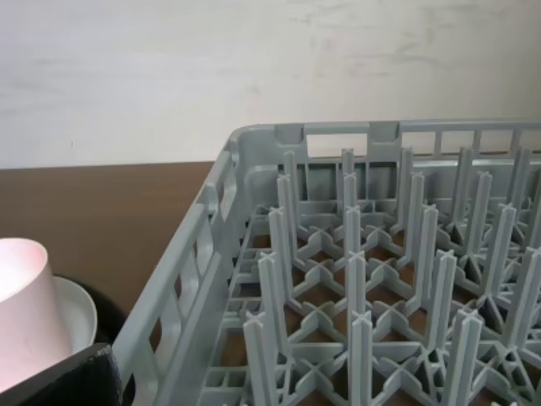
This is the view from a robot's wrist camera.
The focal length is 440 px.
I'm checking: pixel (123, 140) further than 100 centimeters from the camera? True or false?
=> False.
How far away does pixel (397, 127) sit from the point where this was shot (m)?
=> 0.429 meters.
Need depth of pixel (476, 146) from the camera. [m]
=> 0.424 meters.
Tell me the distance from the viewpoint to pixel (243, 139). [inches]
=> 17.3 inches.
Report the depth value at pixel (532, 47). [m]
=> 0.528 meters.
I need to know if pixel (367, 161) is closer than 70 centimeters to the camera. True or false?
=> True.
